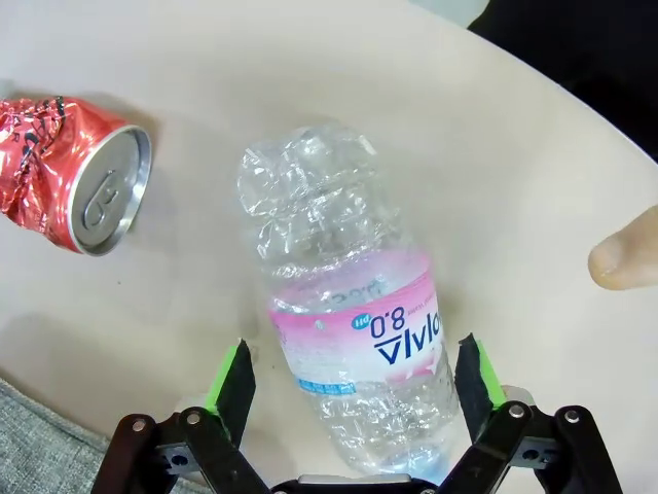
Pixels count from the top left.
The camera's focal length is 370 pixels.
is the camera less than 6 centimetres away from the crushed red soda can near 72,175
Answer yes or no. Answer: no
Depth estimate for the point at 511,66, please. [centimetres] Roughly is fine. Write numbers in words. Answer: fourteen centimetres
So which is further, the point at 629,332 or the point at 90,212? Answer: the point at 629,332
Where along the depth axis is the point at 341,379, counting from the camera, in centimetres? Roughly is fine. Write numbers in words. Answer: twelve centimetres
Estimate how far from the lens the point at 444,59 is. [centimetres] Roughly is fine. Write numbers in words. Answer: fourteen centimetres
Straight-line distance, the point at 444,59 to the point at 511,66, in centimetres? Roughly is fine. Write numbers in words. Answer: three centimetres
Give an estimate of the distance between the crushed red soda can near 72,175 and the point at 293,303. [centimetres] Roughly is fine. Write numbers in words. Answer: eight centimetres
